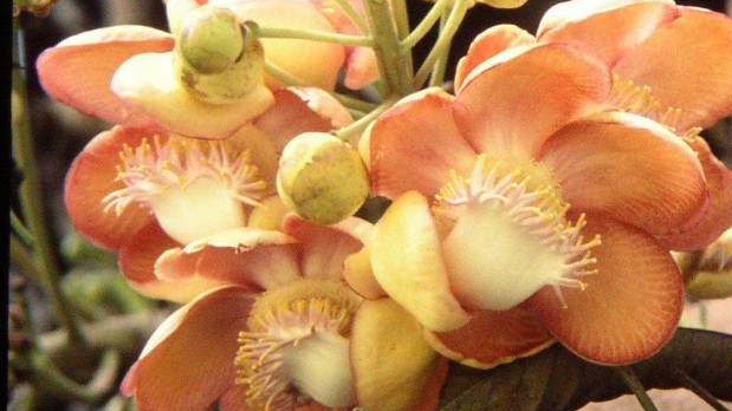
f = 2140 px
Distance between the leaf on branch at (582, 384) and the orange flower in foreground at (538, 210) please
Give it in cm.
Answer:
About 6.3 cm, straight-line.
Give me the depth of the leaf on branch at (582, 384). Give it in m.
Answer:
Roughly 0.584 m from the viewpoint.
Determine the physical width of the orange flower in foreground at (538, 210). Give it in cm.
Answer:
Somewhere near 8.9 cm.
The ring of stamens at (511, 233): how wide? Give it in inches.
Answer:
Maybe 1.5 in.
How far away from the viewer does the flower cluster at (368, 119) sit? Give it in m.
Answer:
Depth: 0.560 m.
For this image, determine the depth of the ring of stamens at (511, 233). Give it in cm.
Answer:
Somewhere near 54.2 cm.
